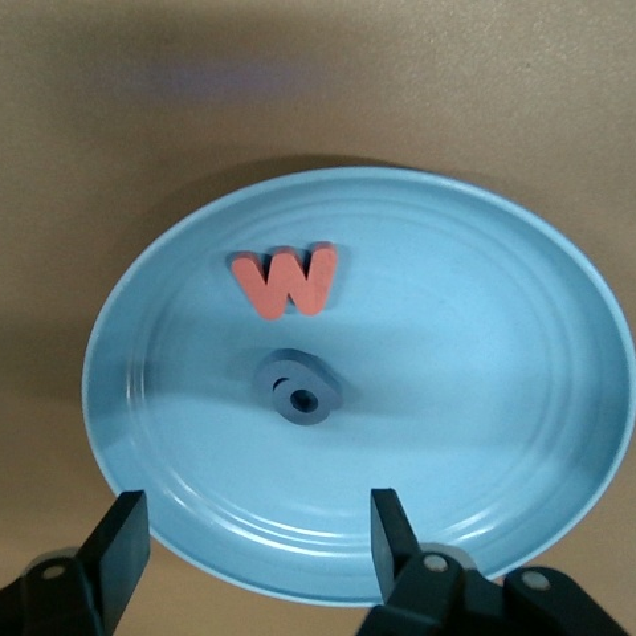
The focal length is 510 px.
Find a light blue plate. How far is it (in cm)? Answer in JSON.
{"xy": [473, 338], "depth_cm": 19.0}
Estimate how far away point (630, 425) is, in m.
0.175
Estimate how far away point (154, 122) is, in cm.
16.3
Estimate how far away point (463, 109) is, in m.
0.156
